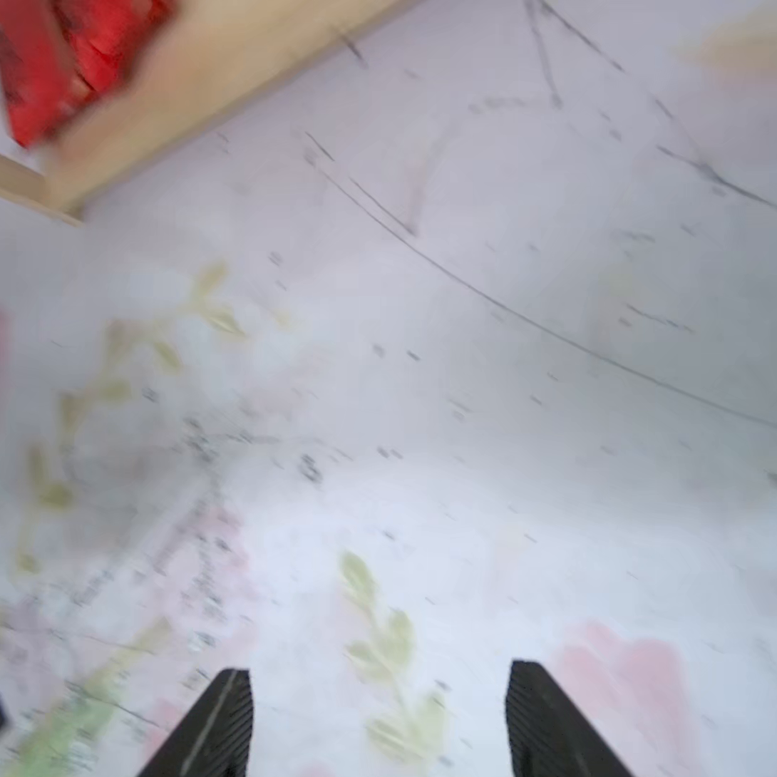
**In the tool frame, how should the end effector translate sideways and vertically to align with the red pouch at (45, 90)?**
left 17.2 centimetres; up 11.9 centimetres

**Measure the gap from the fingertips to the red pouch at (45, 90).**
30.8 centimetres

